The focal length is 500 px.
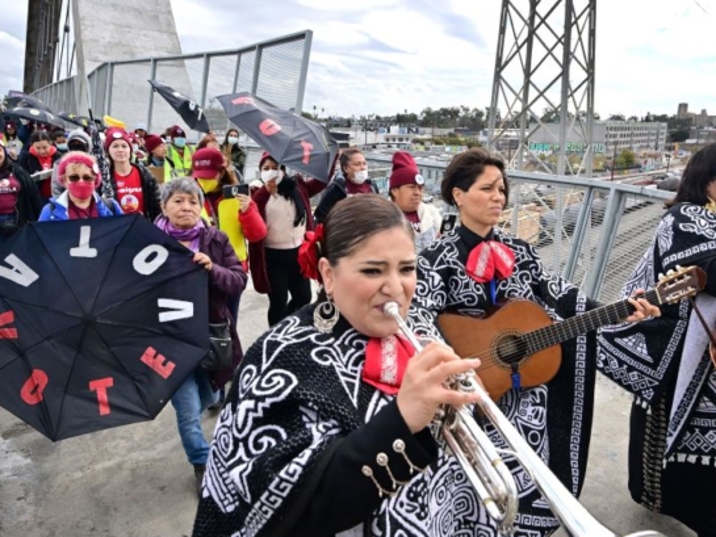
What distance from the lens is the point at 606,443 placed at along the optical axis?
3.10m

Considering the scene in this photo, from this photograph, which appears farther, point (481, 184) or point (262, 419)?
point (481, 184)

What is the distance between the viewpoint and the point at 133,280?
2411mm

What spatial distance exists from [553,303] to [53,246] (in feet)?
7.36

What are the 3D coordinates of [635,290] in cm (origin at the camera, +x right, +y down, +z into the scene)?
(139, 11, 237)

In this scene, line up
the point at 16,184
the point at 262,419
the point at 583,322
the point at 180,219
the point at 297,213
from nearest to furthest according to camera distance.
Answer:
the point at 262,419 < the point at 583,322 < the point at 180,219 < the point at 297,213 < the point at 16,184

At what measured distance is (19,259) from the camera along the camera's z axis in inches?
90.4

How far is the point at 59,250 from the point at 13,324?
347mm

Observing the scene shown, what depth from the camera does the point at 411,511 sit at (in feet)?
4.37

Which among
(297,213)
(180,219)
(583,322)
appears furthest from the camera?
(297,213)

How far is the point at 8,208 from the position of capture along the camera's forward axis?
17.2 ft

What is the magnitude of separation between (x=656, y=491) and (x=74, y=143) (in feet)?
19.3

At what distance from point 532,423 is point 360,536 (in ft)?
3.82

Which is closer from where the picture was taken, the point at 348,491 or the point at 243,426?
the point at 348,491

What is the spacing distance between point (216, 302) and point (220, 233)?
418 millimetres

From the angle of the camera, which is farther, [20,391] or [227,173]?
[227,173]

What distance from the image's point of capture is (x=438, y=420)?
1076 millimetres

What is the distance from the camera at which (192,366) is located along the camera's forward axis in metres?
2.42

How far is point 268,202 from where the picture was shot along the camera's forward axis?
4.16 meters

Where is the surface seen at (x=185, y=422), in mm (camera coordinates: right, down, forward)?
(-936, 852, 2920)

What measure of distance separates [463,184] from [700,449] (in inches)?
64.7

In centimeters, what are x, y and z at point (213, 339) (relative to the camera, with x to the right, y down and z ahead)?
(-81, 41, 300)

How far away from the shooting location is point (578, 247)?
14.1 ft
